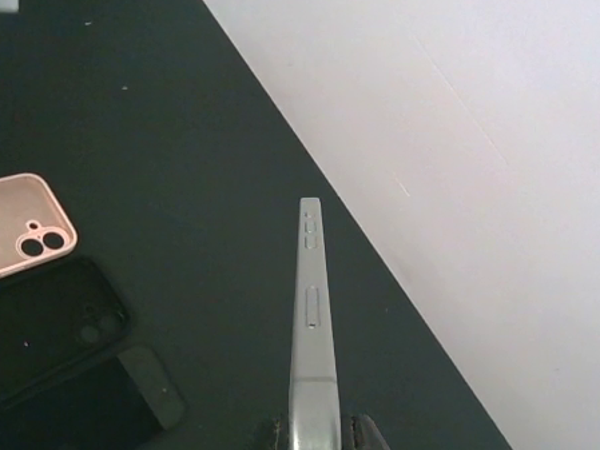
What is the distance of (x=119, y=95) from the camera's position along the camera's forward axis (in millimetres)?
536

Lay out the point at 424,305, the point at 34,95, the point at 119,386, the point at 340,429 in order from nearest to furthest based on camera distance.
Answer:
the point at 340,429 < the point at 119,386 < the point at 34,95 < the point at 424,305

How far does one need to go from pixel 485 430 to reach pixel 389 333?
6.36 inches

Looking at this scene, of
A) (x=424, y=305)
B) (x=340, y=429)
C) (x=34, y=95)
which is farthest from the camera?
(x=424, y=305)

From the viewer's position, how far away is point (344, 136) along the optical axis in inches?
24.41

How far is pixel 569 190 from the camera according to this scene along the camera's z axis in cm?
47.7

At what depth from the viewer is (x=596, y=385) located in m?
0.511

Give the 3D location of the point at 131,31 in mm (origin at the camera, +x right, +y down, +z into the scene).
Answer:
(-187, -214, 592)

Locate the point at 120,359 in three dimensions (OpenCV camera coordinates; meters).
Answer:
(-0.138, 0.104, 0.396)

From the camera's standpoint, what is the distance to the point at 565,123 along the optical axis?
0.465 m

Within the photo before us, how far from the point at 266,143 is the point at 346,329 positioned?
234mm

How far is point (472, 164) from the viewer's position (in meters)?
0.530

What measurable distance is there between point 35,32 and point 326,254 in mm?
368

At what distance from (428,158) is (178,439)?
14.53 inches

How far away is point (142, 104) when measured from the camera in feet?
1.791

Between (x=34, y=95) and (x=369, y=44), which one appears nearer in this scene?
(x=34, y=95)

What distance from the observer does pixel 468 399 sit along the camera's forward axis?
1.940ft

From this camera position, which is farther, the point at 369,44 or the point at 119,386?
the point at 369,44

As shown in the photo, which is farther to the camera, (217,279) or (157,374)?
(217,279)

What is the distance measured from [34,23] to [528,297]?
0.565 m

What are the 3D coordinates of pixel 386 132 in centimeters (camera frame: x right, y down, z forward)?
(9.5, -10.0, 58.3)

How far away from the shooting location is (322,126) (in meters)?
0.636

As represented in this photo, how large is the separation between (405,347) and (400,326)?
0.025 metres
